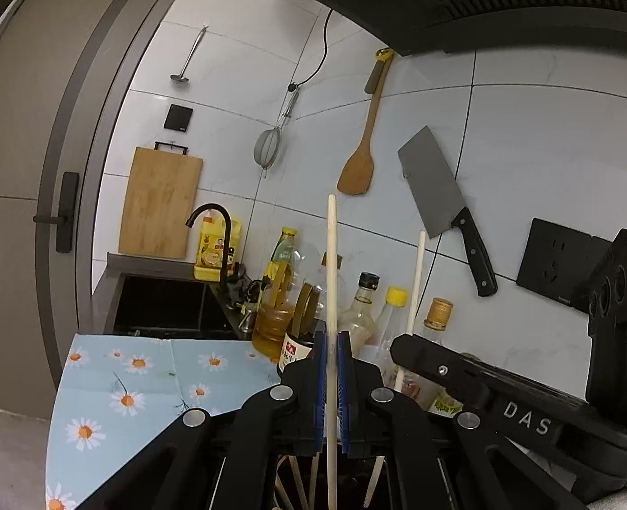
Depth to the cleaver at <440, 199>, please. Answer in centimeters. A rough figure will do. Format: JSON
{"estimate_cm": 38}

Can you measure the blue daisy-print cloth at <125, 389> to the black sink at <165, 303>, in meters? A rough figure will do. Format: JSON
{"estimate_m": 0.57}

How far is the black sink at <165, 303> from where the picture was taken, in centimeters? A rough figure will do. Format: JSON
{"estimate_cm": 86}

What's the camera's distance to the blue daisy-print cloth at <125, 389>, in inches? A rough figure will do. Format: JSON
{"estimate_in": 13}

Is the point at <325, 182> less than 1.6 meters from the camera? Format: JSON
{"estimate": true}

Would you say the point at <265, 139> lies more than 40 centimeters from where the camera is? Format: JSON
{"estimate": true}

